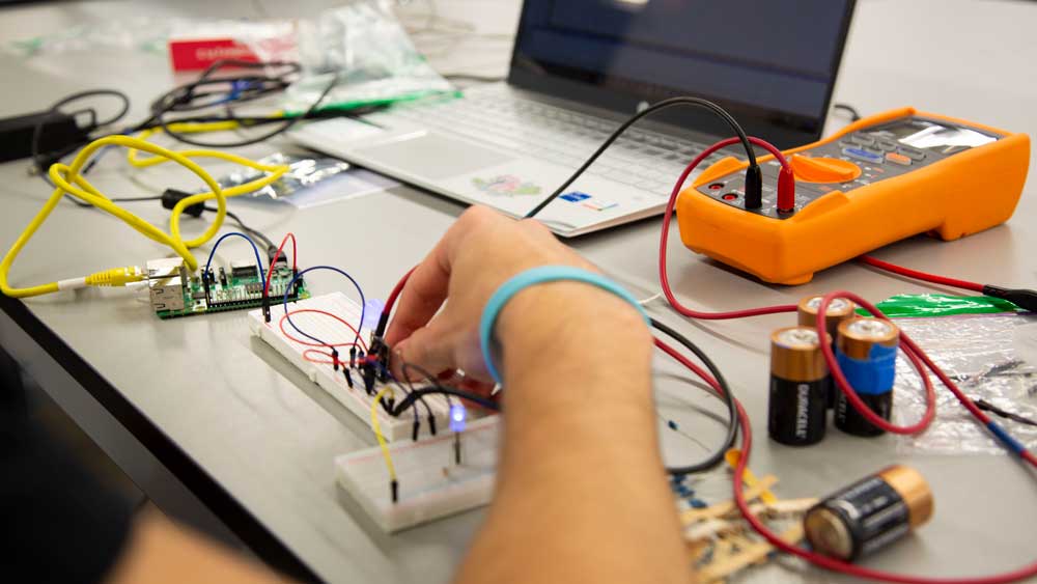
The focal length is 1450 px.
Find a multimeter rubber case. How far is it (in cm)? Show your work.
Position in the image: (857, 195)
Edge pixels: (682, 232), (1028, 155)
Span in the image = √((1028 − 682)² + (232 − 155)²) = 354 px
True span ≈ 17.9 cm
Distance = focal length × true span ÷ span in the image = 1450 × 17.9 ÷ 354 = 73.3 cm
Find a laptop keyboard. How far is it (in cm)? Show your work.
Position in the image: (562, 137)
Edge pixels: (394, 109), (718, 159)
Span in the image = √((718 − 394)² + (159 − 109)²) = 328 px
True span ≈ 20.6 cm
Distance = focal length × true span ÷ span in the image = 1450 × 20.6 ÷ 328 = 91.1 cm
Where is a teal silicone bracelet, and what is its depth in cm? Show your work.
Position in the image: (531, 280)
Edge pixels: (479, 324), (604, 276)
Span in the image = √((604 − 479)² + (324 − 276)²) = 134 px
True span ≈ 5.2 cm
Distance = focal length × true span ÷ span in the image = 1450 × 5.2 ÷ 134 = 56.3 cm
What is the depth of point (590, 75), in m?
0.979
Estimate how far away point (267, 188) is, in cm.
86.7
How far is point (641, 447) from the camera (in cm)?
51.2
